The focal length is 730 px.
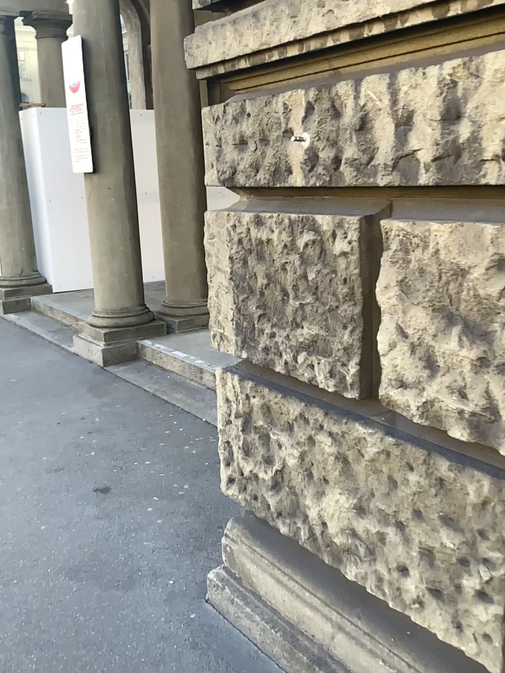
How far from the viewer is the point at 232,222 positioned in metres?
2.18

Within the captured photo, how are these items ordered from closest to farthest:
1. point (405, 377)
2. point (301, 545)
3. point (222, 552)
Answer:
point (405, 377), point (301, 545), point (222, 552)

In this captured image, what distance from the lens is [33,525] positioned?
10.6 feet

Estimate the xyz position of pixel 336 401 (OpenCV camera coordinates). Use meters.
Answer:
(0.22, 0.17, 1.90)

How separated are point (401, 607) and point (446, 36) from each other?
128 centimetres

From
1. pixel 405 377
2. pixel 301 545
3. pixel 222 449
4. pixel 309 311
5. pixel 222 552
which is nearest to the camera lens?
pixel 405 377

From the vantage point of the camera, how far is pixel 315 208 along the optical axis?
74.0 inches

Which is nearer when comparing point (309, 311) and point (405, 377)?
point (405, 377)

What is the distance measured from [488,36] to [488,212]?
33 cm

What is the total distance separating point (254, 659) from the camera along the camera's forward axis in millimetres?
2240

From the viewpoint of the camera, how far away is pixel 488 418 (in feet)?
4.79

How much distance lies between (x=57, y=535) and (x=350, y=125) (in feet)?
7.36

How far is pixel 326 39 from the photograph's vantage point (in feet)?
5.59

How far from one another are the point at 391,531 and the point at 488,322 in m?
0.63

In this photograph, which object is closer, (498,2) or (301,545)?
(498,2)

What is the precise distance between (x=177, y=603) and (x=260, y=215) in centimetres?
142

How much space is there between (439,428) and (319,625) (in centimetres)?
83

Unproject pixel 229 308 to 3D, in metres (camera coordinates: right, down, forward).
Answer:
(-0.07, -0.09, 2.25)

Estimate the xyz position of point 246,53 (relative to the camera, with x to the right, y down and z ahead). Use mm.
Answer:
(-15, -751, 1936)

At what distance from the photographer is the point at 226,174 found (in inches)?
85.1

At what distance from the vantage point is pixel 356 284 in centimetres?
177

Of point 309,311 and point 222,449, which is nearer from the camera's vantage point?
point 309,311

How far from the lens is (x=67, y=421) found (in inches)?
183
